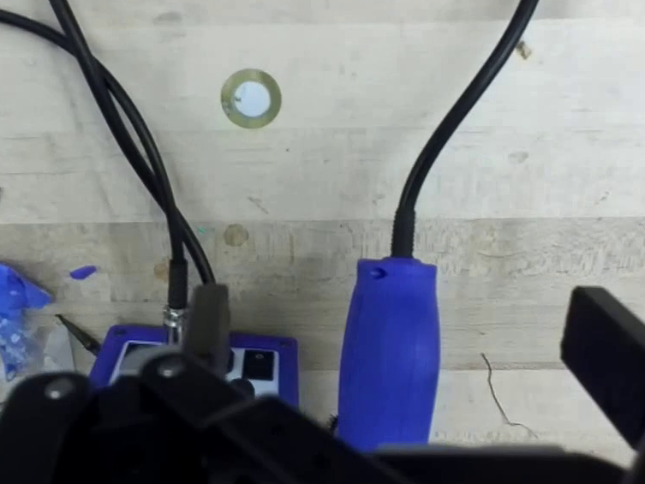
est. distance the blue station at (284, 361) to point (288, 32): 6.2 inches
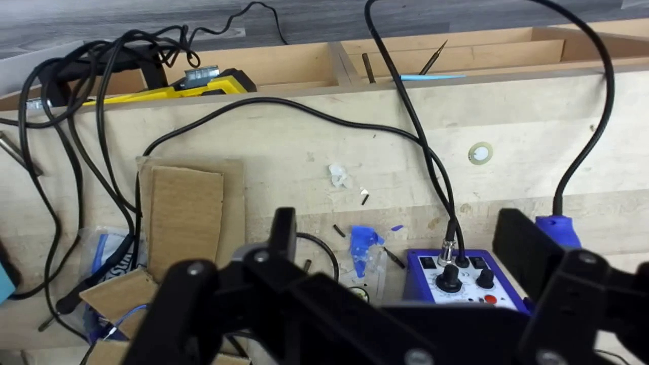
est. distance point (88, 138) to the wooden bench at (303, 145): 8.7 inches
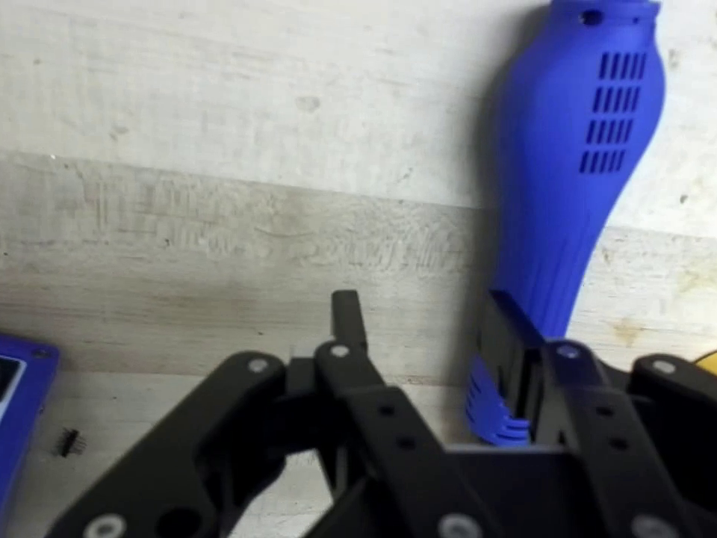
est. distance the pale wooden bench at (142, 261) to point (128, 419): 3.2 inches
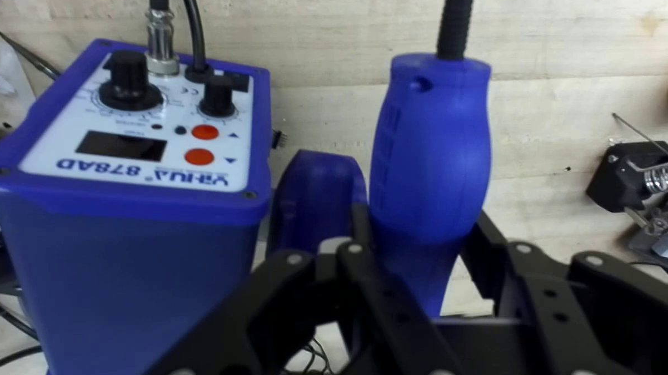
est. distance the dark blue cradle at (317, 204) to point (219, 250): 2.0 inches
